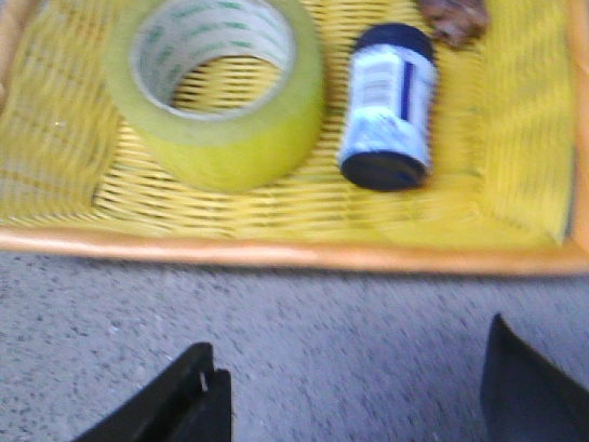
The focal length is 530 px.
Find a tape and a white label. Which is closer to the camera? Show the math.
Tape: pixel (223, 86), depth ≈ 32.7 cm
White label: pixel (387, 104), depth ≈ 26.5 cm
Comparison: 26.5 < 32.7
Closer to the camera: white label
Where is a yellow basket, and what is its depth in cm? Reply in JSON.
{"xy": [323, 254], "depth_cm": 22.2}
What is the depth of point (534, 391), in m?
0.088
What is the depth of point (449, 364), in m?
0.272
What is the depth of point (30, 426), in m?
0.262
